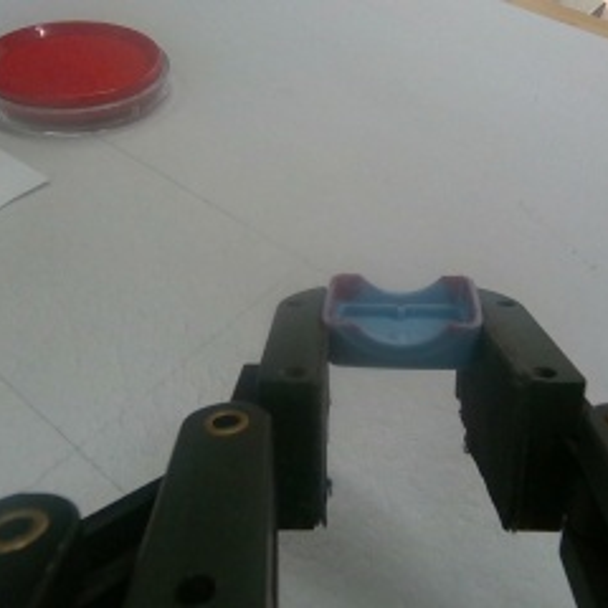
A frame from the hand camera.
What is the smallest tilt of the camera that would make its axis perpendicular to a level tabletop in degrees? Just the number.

41

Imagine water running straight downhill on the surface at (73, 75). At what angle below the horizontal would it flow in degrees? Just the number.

2

